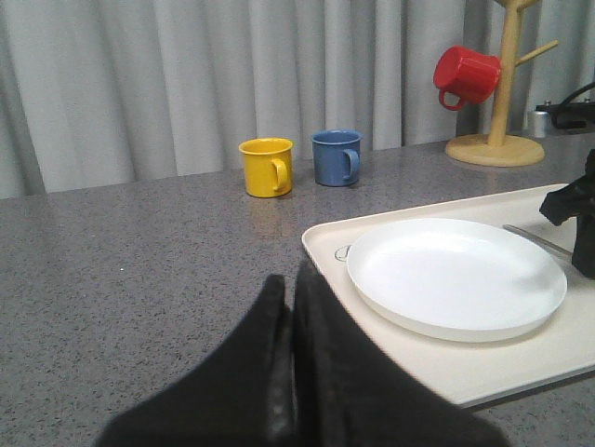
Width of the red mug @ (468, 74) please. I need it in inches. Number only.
3.6
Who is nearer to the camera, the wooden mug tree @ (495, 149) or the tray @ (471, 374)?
tray
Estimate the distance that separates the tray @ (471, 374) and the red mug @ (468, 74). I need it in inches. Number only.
19.2
